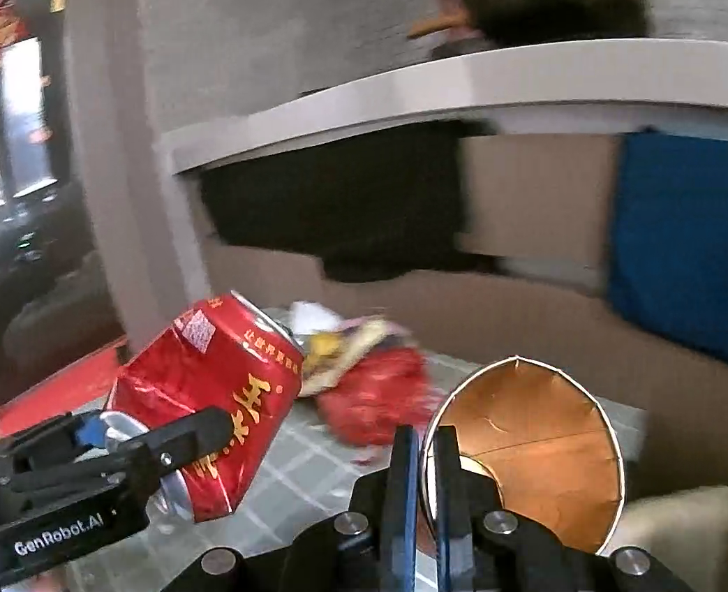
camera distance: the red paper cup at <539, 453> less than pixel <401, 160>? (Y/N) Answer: Y
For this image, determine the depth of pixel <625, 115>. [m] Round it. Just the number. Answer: 0.29
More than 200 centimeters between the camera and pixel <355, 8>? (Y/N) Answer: N
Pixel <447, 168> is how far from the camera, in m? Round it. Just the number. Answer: 0.43
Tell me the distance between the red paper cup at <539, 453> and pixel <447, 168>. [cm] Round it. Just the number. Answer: 35
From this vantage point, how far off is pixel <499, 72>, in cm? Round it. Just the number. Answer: 33
